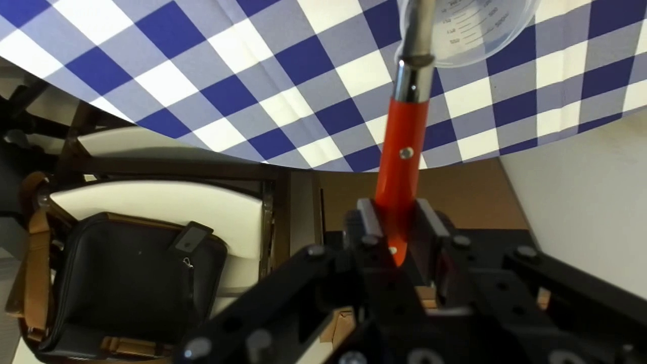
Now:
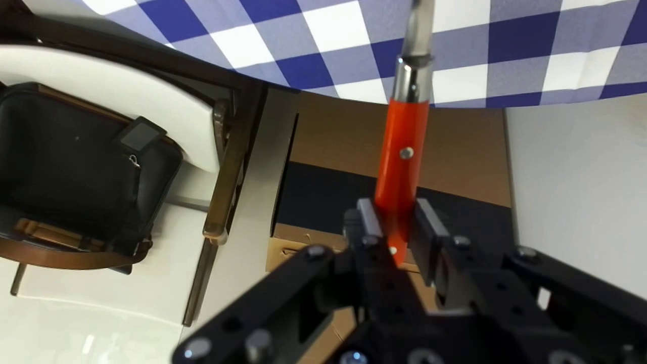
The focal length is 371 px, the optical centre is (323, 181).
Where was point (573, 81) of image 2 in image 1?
[556, 127]
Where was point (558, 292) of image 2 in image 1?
on the gripper
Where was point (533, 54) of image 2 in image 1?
[525, 115]
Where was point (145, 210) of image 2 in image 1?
[201, 307]
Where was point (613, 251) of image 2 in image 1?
[628, 245]
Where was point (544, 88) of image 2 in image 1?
[537, 134]
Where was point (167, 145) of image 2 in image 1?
[213, 242]
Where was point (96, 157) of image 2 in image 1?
[157, 267]
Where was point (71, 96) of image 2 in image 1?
[133, 217]
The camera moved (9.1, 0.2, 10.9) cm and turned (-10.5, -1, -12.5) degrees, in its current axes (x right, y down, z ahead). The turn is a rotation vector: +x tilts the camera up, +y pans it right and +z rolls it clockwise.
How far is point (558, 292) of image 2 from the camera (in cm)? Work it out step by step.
Same point in image 1: it moves with the camera, so can't triangulate
Estimated depth ~ 10.7 cm
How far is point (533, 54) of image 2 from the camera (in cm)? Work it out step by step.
Same point in image 1: (525, 115)
Lens distortion: small
With the camera's turn undone = (525, 115) rotated by (10.5, 1, 12.5) degrees = (559, 91)
Shift in y = 91 - 54 = 37 px
Pixels from centre = 91 - 181 = -90 px
Depth = (focal length * move down - pixels from centre * move ahead) / shift = (371 * 0.2 - (-90) * 10.9) / 37 = (74.2 - (-981)) / 37 = 1055.2 / 37 = 28.5 cm
